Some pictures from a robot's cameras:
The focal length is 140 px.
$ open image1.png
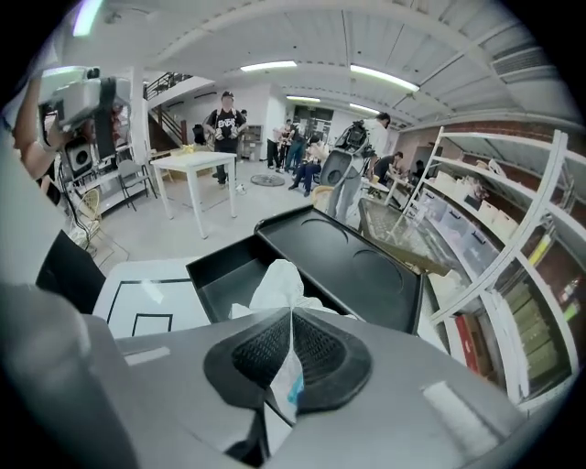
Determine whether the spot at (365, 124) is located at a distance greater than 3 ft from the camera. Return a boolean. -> true
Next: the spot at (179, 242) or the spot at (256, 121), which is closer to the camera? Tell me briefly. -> The nearer one is the spot at (179, 242).
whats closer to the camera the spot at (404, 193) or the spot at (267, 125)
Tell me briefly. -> Going with the spot at (404, 193).
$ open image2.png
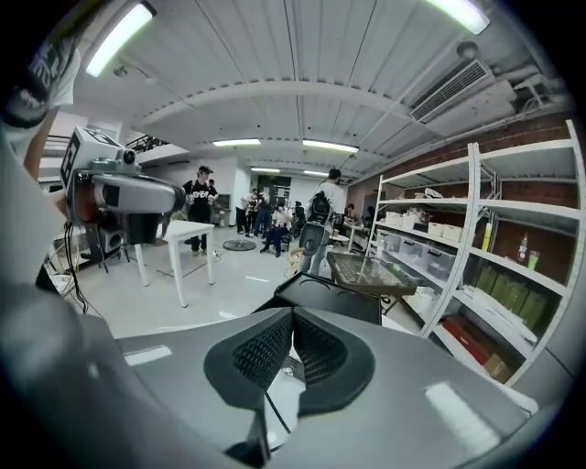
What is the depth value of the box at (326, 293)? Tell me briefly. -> That's 1.1 ft.
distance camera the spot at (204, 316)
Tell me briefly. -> It's about 3.5 ft away.
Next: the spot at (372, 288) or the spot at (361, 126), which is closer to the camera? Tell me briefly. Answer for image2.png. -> Closer: the spot at (372, 288)
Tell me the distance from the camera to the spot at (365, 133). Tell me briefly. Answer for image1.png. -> 3.6 ft from the camera.
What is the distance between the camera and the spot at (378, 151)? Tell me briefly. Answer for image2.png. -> The depth is 9.9 ft.
